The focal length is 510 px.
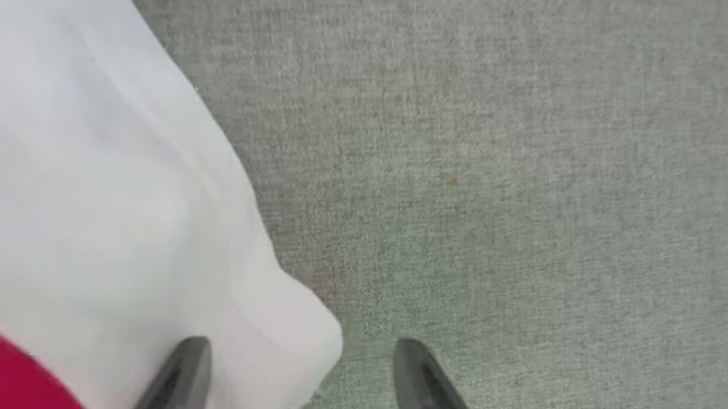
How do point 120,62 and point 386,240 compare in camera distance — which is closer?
point 120,62

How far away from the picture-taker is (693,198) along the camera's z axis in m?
0.165

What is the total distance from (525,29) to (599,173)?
0.045m

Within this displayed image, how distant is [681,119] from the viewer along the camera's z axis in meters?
0.165

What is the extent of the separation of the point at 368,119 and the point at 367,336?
0.055 meters

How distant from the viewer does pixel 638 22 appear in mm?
162

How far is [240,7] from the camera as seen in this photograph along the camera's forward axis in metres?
0.126

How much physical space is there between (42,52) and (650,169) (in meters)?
0.161

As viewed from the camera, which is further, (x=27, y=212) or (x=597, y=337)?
(x=597, y=337)

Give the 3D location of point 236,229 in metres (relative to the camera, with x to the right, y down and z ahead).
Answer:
(-0.029, 0.006, 0.114)

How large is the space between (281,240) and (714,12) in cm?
14.8

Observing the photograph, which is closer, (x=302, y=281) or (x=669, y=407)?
(x=302, y=281)

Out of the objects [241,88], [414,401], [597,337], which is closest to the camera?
[414,401]

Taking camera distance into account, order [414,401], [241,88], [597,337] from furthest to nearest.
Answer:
[597,337] > [241,88] > [414,401]

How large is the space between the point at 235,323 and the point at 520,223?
0.082 m

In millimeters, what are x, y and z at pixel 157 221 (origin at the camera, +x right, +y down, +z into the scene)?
(-43, 3, 103)

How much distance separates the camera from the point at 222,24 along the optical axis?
124mm

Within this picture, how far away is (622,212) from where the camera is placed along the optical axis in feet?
0.514

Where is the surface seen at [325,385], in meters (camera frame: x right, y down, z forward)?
(-0.010, 0.047, 0.127)

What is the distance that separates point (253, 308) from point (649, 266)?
0.384ft

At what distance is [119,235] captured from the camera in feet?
0.329

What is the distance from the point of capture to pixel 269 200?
125mm

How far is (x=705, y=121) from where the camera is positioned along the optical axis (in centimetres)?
16.8
